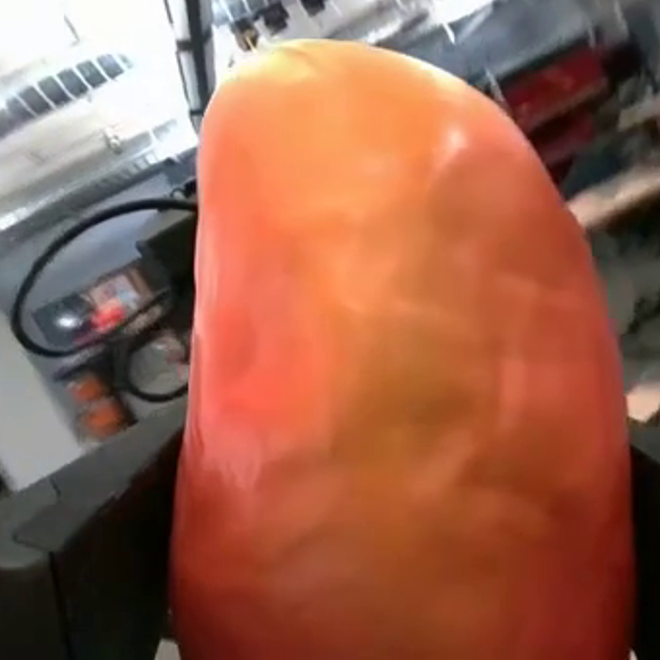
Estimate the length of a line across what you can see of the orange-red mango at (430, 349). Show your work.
Physical size ≈ 5.5 cm
Edges: (191, 349), (616, 349)
Size in the image = 616 − 191 = 425 px
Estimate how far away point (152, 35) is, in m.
3.884
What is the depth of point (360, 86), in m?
0.080
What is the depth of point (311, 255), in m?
0.073
